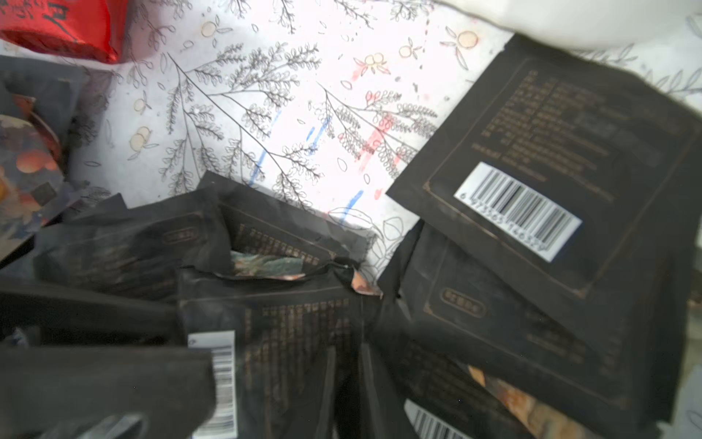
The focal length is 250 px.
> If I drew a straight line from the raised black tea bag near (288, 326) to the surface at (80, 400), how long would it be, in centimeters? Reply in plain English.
Close to 5.5cm.
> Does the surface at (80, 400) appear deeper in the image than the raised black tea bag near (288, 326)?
nope
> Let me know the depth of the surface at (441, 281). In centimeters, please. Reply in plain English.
Somewhere near 8.8cm.
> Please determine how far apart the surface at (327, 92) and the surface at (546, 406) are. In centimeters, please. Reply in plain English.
Roughly 14.2cm.
